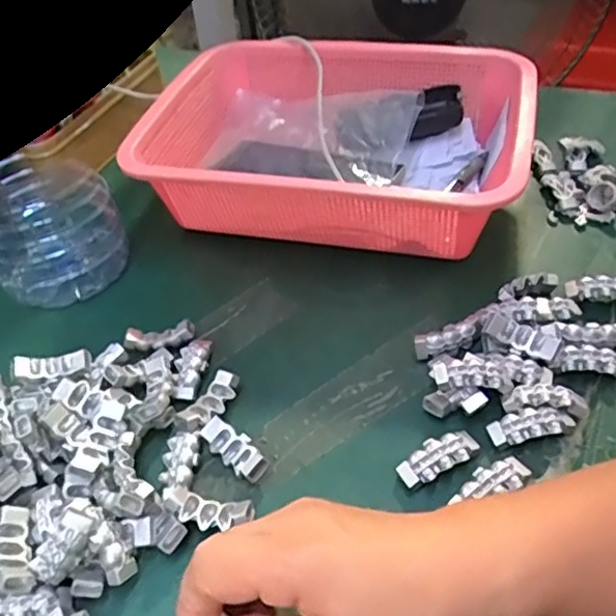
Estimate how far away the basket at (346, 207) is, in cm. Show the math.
Edge pixels: (118, 146), (530, 175)
True size ≈ 34.7 cm
Size in pixels = sqrt((530 - 118)^2 + (175 - 146)^2) = 413 px
Focal length ≈ 620 px
Depth = focal length * true size / size in pixels = 620 * 34.7 / 413 = 52.1 cm
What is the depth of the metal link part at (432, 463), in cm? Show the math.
Edge pixels: (399, 479), (472, 437)
True size ≈ 4.8 cm
Size in pixels = sqrt((472 - 399)^2 + (479 - 437)^2) = 84 px
Depth = focal length * true size / size in pixels = 620 * 4.8 / 84 = 35.4 cm
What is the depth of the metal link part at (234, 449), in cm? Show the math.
Edge pixels: (207, 422), (262, 475)
True size ≈ 4.5 cm
Size in pixels = sqrt((262 - 207)^2 + (475 - 422)^2) = 76 px
Depth = focal length * true size / size in pixels = 620 * 4.5 / 76 = 36.7 cm
